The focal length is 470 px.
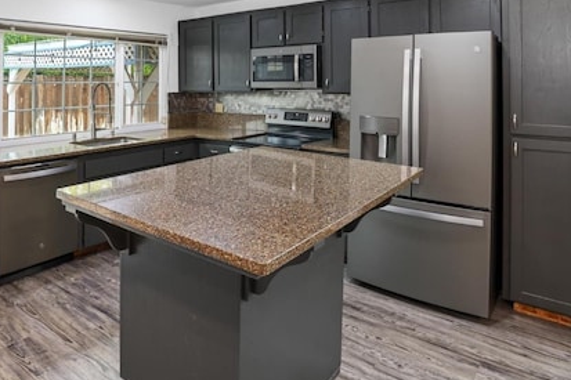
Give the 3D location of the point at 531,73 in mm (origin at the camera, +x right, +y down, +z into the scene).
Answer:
(1447, -692, 2926)

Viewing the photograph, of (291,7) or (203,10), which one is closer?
(291,7)

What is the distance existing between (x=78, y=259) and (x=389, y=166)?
279 cm

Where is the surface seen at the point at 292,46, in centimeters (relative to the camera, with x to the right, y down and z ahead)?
(5, -128, 419)

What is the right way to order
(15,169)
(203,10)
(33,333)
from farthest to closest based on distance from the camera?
1. (203,10)
2. (15,169)
3. (33,333)

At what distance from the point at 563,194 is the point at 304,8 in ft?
8.06

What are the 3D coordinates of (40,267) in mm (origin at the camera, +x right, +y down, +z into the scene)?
(-1896, 600, 3519)

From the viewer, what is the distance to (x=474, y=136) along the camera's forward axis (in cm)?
292

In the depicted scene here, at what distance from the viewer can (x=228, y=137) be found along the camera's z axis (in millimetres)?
4427

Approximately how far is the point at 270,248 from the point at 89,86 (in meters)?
3.91

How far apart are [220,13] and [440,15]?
2.47m

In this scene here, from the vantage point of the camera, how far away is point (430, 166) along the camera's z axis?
10.2ft

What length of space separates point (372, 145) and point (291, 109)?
1498 mm

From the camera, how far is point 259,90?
465cm

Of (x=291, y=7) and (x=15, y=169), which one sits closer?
(x=15, y=169)

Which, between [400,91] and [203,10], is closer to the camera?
[400,91]

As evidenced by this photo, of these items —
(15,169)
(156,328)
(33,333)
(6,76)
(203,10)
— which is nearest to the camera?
(156,328)

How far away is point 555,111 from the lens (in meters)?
2.89

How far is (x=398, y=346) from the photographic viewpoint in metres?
2.74

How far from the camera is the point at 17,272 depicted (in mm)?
3332

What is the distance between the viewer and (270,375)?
169 cm

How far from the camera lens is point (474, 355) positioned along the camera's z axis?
8.81 ft

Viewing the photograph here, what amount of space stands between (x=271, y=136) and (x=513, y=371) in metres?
2.82
